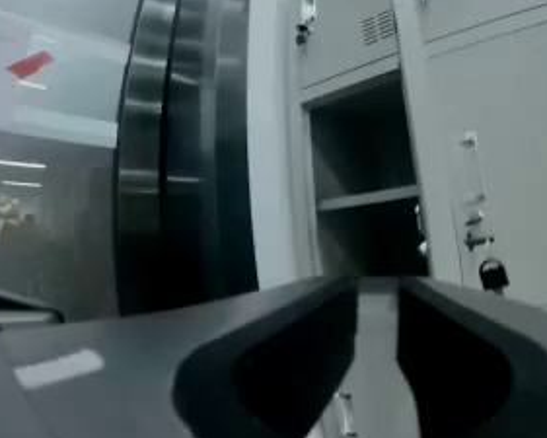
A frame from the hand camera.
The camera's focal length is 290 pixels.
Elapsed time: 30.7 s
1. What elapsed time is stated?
30.7 s
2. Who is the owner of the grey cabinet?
The photo cannot show that.
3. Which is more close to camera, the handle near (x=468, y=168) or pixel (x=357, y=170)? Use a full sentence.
Of the handle near (x=468, y=168) and pixel (x=357, y=170), the one in front from the camera's view is the handle near (x=468, y=168).
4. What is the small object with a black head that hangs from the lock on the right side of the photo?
A key
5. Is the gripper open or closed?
The gripper is open, with a visible gap between its two fingers.
